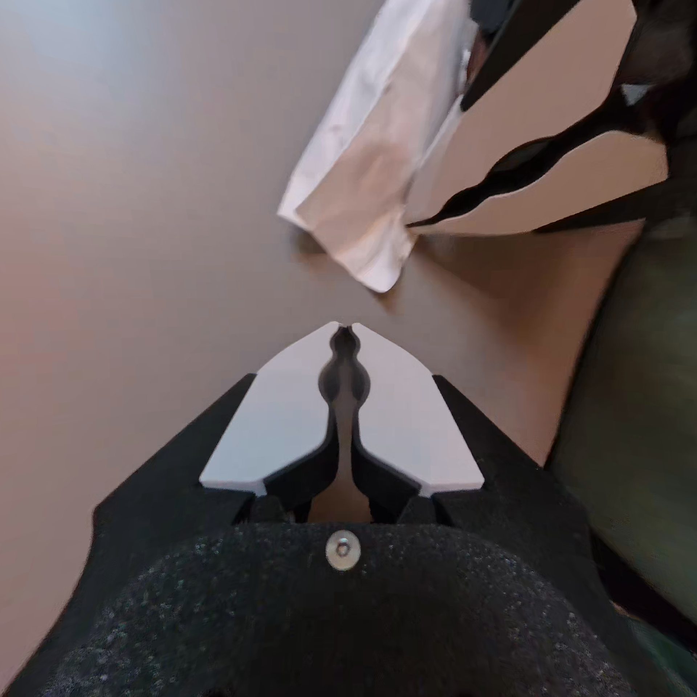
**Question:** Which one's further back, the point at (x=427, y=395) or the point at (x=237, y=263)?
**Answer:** The point at (x=237, y=263) is farther.

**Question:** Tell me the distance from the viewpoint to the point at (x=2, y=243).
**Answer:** I'd say 9.4 cm.

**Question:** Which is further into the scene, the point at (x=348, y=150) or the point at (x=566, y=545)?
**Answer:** The farther one is the point at (x=348, y=150).

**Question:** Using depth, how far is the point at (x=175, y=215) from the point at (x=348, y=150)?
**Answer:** 7.1 cm

